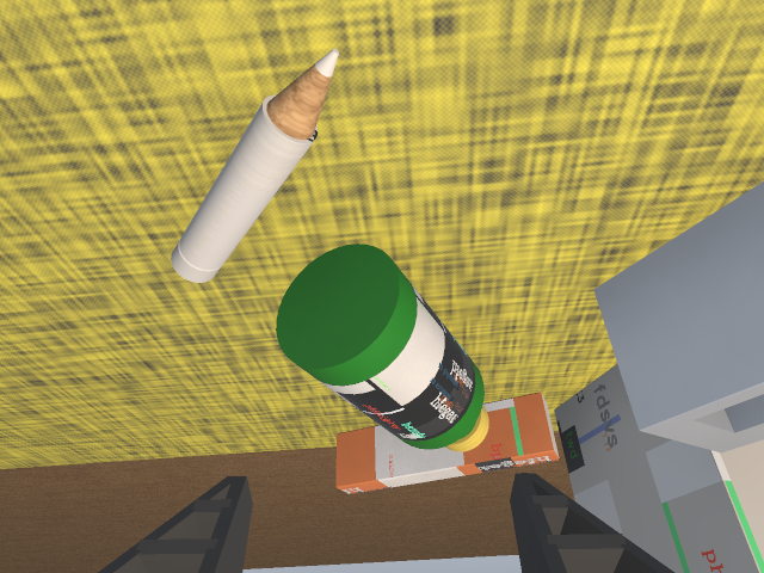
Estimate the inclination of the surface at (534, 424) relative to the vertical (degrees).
0

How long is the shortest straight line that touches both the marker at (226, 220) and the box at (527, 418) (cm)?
18.8

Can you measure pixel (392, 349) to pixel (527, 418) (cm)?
16.5

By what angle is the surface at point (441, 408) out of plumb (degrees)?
56

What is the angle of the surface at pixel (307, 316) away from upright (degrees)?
0

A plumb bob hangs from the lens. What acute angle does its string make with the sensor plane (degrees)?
36

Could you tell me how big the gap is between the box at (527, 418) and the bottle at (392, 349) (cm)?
3.7

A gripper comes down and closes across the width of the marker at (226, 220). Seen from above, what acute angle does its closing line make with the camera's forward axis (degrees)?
55

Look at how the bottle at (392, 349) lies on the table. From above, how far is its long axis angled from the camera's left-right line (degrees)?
63

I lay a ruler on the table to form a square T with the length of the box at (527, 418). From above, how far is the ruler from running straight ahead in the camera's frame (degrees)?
25

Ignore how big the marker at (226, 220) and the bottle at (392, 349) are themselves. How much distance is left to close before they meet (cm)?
2.6

